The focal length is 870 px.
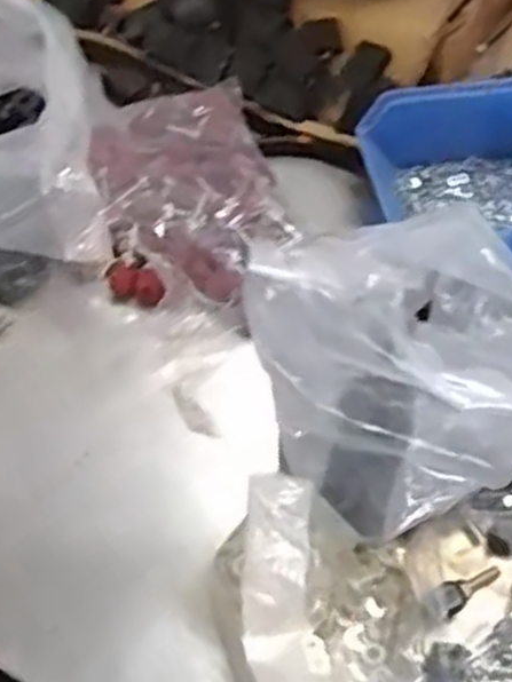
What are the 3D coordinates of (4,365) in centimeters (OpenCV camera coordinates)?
(-14.8, 1.5, 51.3)

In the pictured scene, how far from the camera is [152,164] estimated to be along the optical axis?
0.56 meters

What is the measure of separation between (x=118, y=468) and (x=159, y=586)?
0.240 ft

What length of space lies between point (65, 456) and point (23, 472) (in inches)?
0.94

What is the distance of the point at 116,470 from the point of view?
0.47m

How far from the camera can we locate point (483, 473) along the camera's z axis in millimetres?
404

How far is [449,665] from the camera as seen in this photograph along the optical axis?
0.40m

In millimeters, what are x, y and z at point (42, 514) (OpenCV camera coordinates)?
(-112, 92, 462)

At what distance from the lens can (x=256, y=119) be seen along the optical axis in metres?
0.60

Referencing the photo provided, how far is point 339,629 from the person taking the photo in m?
0.42

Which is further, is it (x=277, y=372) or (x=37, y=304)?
(x=37, y=304)

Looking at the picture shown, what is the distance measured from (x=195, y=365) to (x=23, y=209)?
0.422 feet

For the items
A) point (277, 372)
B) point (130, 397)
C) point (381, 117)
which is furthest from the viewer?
point (381, 117)

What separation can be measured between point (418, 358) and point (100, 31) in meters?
0.43

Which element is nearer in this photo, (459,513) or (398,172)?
(459,513)

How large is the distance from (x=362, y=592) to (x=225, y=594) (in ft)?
0.23

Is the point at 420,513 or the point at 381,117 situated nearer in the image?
the point at 420,513

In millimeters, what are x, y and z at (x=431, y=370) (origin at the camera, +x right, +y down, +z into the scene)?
(69, 12, 340)

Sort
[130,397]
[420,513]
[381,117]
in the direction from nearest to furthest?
1. [420,513]
2. [130,397]
3. [381,117]

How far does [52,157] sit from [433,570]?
0.30 m

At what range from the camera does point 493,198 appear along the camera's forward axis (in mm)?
576

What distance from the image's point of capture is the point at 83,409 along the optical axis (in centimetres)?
49.5

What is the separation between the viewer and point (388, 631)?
413 mm
